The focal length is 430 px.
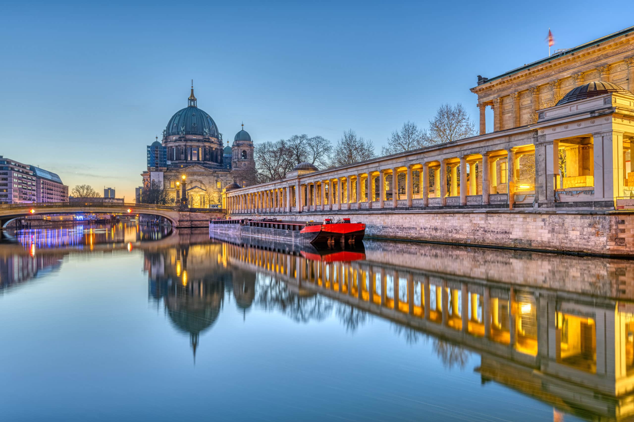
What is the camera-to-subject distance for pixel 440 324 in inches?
331

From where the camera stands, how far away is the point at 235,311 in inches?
396

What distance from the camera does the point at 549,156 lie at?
68.1 ft

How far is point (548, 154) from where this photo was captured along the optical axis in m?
20.8

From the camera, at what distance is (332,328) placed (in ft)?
27.7

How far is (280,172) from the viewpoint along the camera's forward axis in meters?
73.9

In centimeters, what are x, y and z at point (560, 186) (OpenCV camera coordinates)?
(1224, -121, 2155)

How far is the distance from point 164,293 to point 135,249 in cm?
1948

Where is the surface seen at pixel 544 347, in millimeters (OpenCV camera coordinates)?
(3662, 2195, 6895)

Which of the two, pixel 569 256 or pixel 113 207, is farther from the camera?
pixel 113 207

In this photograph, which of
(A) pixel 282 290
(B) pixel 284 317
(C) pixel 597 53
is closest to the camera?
(B) pixel 284 317

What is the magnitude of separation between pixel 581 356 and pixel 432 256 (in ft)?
44.9

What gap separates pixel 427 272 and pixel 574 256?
25.1ft

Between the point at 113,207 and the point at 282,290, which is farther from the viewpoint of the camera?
the point at 113,207

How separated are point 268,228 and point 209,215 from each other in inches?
1678

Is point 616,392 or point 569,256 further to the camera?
point 569,256

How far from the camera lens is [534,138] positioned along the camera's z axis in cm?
2183

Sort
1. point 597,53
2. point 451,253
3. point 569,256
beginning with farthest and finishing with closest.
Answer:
1. point 597,53
2. point 451,253
3. point 569,256

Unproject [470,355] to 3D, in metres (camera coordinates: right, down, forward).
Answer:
(2.36, 2.23, 6.60)

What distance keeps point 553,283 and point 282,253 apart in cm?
1508

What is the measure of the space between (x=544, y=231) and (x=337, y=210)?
2297 centimetres

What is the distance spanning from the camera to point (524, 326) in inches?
320

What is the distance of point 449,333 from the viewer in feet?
25.5
